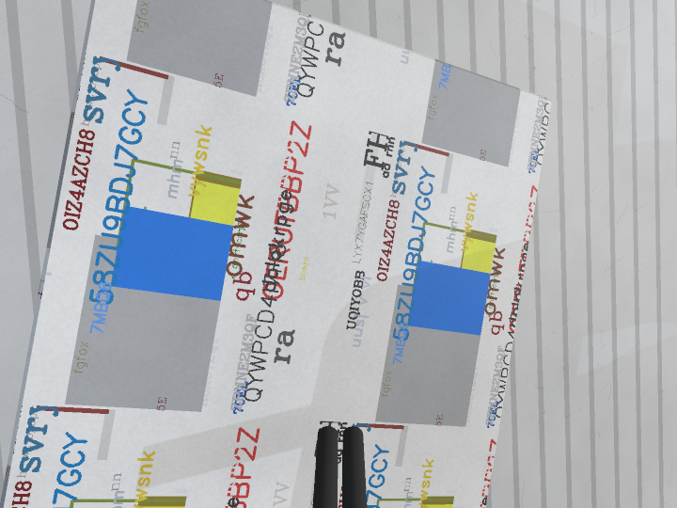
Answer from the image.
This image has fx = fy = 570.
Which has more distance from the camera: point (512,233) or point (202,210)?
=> Point (512,233).
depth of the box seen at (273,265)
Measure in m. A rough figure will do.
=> 0.14 m.
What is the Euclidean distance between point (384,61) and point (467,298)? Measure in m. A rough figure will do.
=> 0.07 m.
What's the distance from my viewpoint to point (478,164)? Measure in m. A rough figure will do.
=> 0.16 m.
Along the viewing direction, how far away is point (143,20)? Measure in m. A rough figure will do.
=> 0.12 m.
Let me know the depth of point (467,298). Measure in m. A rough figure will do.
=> 0.16 m.
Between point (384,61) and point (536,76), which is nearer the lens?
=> Point (384,61).
